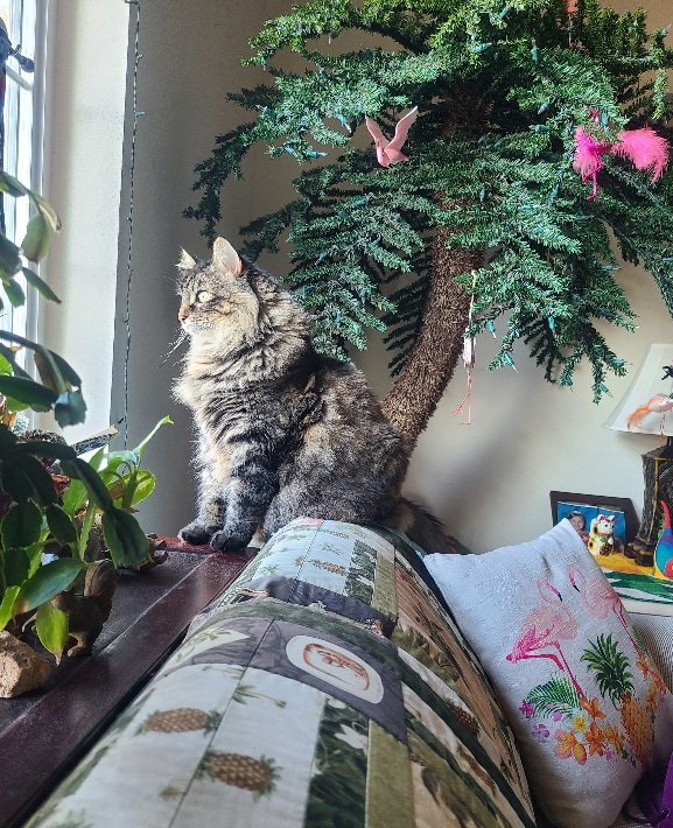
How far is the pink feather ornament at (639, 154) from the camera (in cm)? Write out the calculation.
Edges: (617, 134), (665, 166)
Physical size: about 9.7 cm
Size in the image = sqrt((665 - 617)^2 + (166 - 134)^2) = 58 px
Focal length: about 700 px
Depth = focal length * physical size / size in the image = 700 * 9.7 / 58 = 117.1 cm
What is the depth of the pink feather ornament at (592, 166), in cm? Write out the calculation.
Edges: (581, 126), (592, 198)
Physical size: about 11.9 cm
Size in the image = sqrt((592 - 581)^2 + (198 - 126)^2) = 73 px
Depth = focal length * physical size / size in the image = 700 * 11.9 / 73 = 114.1 cm
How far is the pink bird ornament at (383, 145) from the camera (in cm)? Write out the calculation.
Edges: (416, 106), (382, 166)
Physical size: about 12.1 cm
Size in the image = sqrt((416 - 382)^2 + (166 - 106)^2) = 69 px
Depth = focal length * physical size / size in the image = 700 * 12.1 / 69 = 122.8 cm
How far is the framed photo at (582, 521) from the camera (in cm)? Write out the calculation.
Edges: (551, 516), (638, 525)
Physical size: about 23.2 cm
Size in the image = sqrt((638 - 551)^2 + (525 - 516)^2) = 87 px
Depth = focal length * physical size / size in the image = 700 * 23.2 / 87 = 186.7 cm
